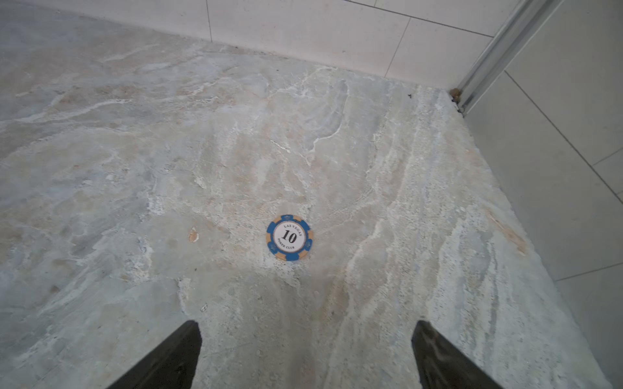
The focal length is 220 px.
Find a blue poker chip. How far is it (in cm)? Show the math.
Pixel: (288, 231)
Edges: (266, 237), (312, 237)
Size in pixels = 312 - 266 = 46 px
Real size ≈ 4.1 cm
Distance = focal length * real size / size in pixels = 220 * 4.1 / 46 = 19.6 cm
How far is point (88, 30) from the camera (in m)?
0.299
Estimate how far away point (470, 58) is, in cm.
37.3
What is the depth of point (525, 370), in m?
0.168
